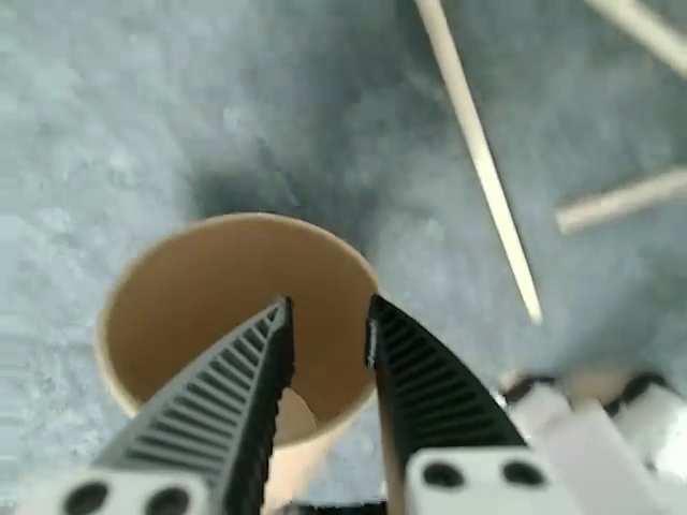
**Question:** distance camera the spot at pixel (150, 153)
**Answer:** Maybe 13.7 cm.

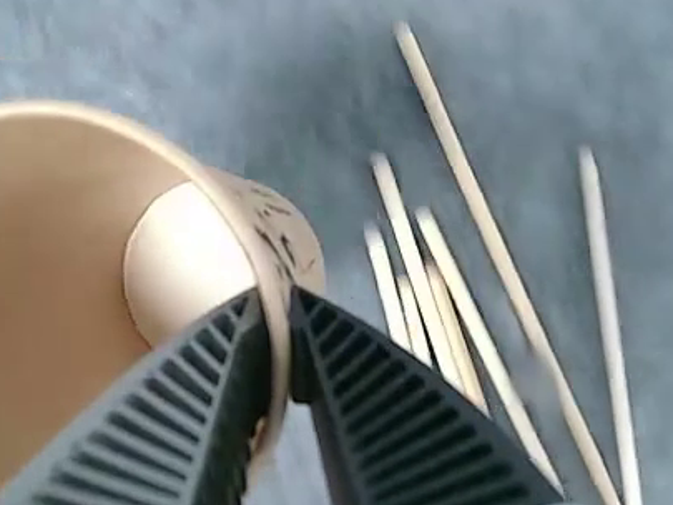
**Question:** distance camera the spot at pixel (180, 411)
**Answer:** Maybe 10.0 cm.

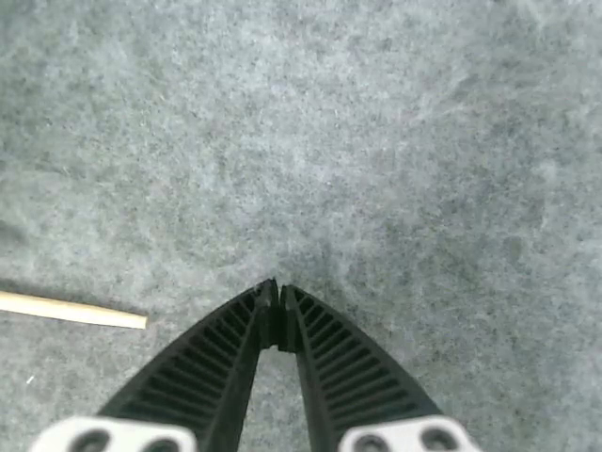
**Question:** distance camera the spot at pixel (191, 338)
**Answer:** Maybe 9.9 cm.

